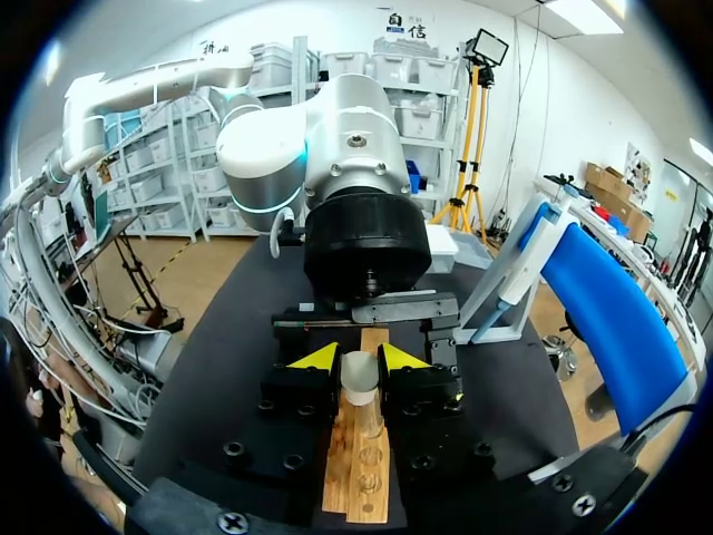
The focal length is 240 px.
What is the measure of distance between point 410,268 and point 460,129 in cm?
172.3

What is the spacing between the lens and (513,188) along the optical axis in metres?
2.126

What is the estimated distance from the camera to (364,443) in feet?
0.578

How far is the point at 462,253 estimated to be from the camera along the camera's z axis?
0.519 metres

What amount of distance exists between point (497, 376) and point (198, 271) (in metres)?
2.186

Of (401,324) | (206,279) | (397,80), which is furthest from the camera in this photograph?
(206,279)

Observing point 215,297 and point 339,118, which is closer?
point 339,118

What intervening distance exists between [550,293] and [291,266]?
6.902 ft

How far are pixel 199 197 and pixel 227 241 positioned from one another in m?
0.545

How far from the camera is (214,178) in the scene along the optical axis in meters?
1.725

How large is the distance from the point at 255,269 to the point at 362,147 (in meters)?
0.465

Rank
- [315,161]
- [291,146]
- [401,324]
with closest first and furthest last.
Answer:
[315,161]
[291,146]
[401,324]

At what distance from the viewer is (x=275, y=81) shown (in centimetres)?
135.1

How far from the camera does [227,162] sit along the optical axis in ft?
0.651

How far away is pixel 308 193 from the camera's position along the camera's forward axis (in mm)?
192

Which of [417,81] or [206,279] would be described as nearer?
[417,81]

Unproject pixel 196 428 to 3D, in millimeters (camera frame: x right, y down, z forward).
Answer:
(-243, 247, 213)

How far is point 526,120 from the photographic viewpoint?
167.4cm

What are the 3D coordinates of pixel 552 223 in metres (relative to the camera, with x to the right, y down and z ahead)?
(0.185, -0.036, 0.171)

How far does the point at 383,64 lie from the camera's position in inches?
47.96

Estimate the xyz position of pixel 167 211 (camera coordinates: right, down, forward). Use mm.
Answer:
(-2311, -591, 2049)

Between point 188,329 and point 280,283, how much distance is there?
4.189 feet

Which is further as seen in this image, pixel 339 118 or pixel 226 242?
pixel 226 242
